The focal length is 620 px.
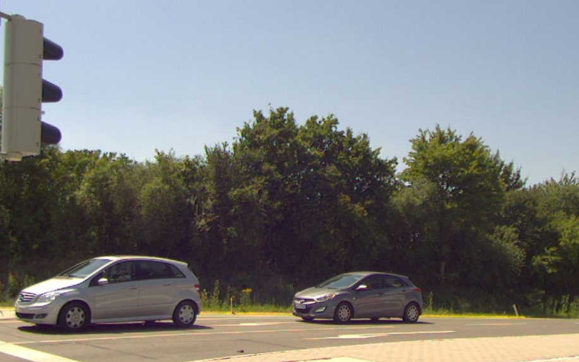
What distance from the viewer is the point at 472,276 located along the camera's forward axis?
40.3 metres

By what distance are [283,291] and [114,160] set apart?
11.1 metres

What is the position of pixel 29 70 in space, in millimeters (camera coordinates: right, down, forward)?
(-2211, -901, 5305)

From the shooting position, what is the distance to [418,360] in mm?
7904

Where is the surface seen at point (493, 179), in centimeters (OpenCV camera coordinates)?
(1229, 0, 3858)

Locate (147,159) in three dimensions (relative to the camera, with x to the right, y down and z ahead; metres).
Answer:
(-8.13, -1.18, 35.55)

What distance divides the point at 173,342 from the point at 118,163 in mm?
26961

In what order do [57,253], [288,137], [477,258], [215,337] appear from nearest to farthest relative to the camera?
[215,337] → [57,253] → [288,137] → [477,258]

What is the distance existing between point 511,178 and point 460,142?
10.3 m

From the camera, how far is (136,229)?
31.8 m

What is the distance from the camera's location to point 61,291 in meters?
12.4

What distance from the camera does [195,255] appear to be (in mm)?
34090

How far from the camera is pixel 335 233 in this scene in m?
38.9

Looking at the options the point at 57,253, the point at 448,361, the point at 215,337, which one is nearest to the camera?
the point at 448,361

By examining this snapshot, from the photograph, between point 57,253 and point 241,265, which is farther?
point 241,265

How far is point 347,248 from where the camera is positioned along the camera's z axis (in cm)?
3748

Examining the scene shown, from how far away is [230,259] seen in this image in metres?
34.5

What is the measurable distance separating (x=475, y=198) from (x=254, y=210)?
14.0 m

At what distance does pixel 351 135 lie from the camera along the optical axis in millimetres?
38706

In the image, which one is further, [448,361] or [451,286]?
[451,286]

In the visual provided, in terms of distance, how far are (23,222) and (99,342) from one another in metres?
23.0

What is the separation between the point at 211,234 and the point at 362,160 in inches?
418

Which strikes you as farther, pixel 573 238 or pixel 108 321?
pixel 573 238
